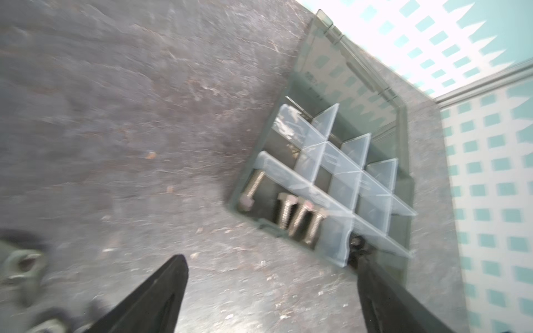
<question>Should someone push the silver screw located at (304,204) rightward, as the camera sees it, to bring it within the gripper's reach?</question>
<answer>No</answer>
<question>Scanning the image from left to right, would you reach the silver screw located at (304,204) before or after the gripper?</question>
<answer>After</answer>
